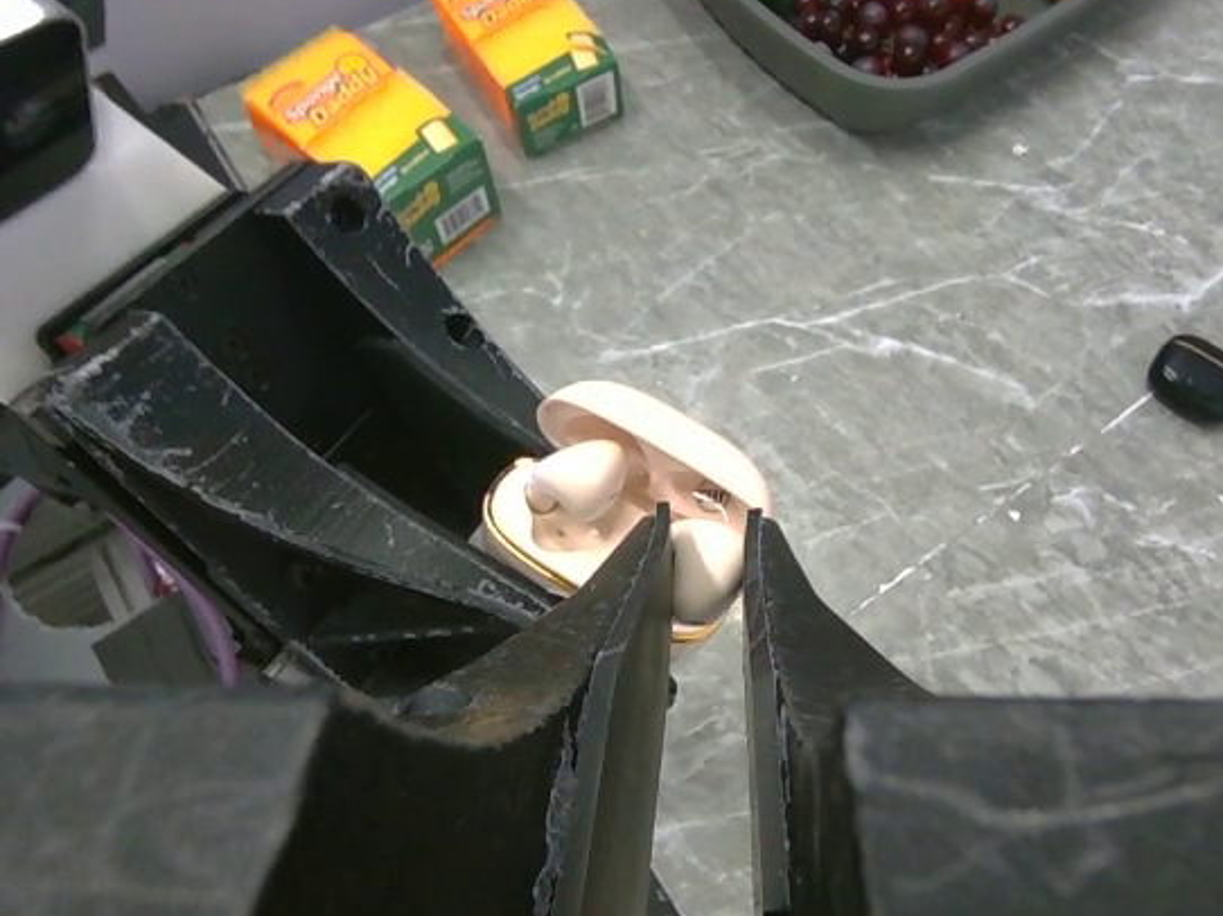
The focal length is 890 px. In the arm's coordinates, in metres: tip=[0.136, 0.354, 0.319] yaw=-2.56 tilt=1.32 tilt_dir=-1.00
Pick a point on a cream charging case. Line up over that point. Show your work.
Cream charging case: pixel (684, 468)
Where the gripper would land: (708, 577)
Gap right in the image ≈ -0.005 m
Gap up in the image ≈ 0.020 m
Image right, in the arm's axes = (cos(yaw), sin(yaw)) = (cos(-2.56), sin(-2.56)) = (-0.836, -0.549)
Image up, in the arm's axes = (-sin(yaw), cos(yaw)) = (0.549, -0.836)
Move = gap right × image right + gap up × image up = -0.005 × (-0.836, -0.549) + 0.020 × (0.549, -0.836) = (0.015, -0.014) m
New position = tip + move = (0.136, 0.354) + (0.015, -0.014) = (0.151, 0.340) m
Distance to move = √(0.015² + (-0.014)²) = 0.021 m
Lined up to begin with (within 0.02 m)? 0.021 ≥ 0.02, so no
